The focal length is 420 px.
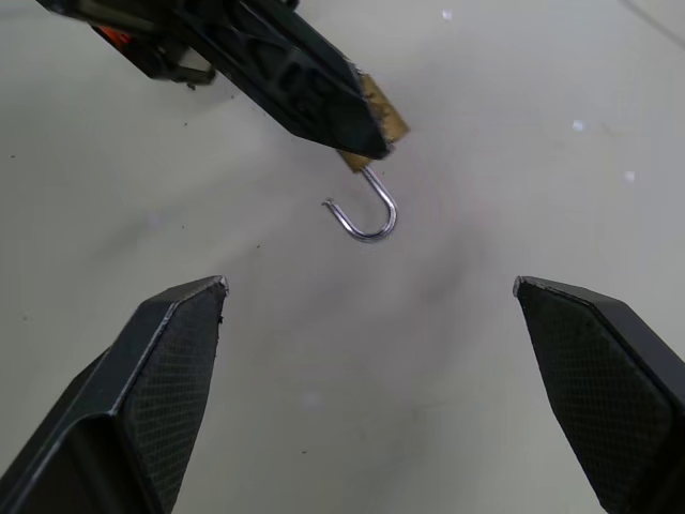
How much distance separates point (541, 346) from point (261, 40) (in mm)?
106

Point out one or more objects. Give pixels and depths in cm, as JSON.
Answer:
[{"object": "padlock", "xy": [376, 120], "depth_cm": 12.1}]

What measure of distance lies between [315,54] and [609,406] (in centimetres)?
10.5

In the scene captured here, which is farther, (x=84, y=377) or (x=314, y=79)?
(x=314, y=79)

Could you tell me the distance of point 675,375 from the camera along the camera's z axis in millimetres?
60

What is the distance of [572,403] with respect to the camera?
3.12 inches

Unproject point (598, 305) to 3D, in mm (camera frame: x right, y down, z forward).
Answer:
(46, 9, 74)

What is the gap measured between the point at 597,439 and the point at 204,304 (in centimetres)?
7.6

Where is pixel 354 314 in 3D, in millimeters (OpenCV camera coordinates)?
(6, 20, 145)

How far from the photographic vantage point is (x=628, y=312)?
7.2cm

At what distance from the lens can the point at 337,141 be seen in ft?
0.420

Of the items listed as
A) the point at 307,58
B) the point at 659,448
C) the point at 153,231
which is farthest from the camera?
the point at 153,231

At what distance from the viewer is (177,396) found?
7.1cm

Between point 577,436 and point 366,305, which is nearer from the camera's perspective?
point 577,436

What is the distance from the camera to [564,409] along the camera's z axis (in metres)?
0.082

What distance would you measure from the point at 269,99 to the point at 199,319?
0.243ft

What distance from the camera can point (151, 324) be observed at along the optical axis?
0.070 meters

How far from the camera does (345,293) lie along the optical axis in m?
0.148
